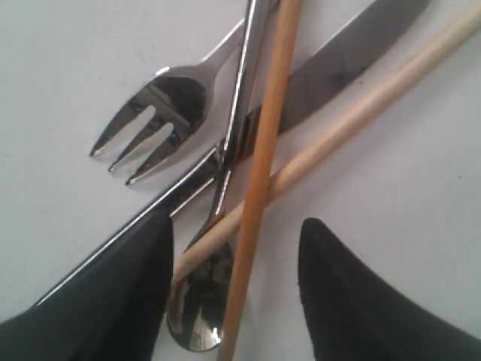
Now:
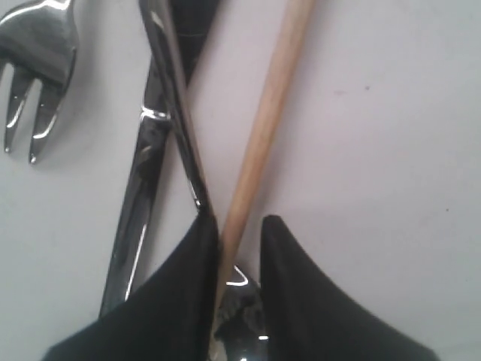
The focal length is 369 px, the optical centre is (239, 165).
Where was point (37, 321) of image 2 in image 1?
hidden
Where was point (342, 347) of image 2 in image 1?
on the gripper
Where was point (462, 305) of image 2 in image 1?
out of view
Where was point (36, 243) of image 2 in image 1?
hidden
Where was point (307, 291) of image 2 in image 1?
on the gripper
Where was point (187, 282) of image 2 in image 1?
on the gripper
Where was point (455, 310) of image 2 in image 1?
out of view
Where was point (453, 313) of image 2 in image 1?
out of view
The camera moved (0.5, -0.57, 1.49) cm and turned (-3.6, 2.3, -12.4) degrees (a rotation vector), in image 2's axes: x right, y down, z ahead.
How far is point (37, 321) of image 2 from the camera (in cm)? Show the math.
Same point in image 1: hidden, so can't triangulate
Depth ≈ 14.7 cm
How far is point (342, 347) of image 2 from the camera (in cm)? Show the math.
Same point in image 1: it moves with the camera, so can't triangulate
Depth ≈ 6.3 cm
